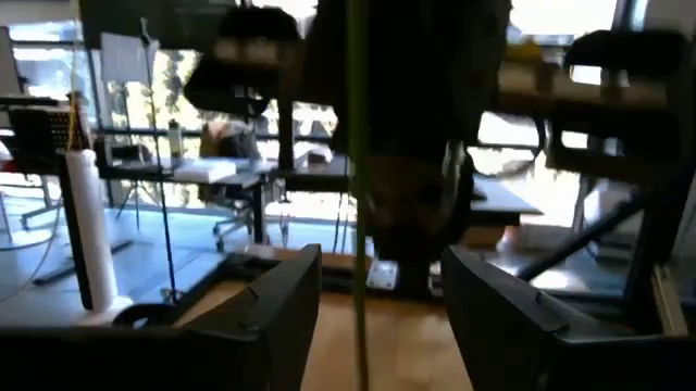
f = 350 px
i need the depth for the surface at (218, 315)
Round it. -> 6 cm
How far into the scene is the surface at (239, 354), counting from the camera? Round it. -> 5 cm
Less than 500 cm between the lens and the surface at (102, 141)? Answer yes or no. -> Yes
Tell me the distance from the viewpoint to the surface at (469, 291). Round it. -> 9 cm
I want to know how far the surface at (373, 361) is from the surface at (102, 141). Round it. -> 245 cm
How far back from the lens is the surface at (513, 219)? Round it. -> 117 cm
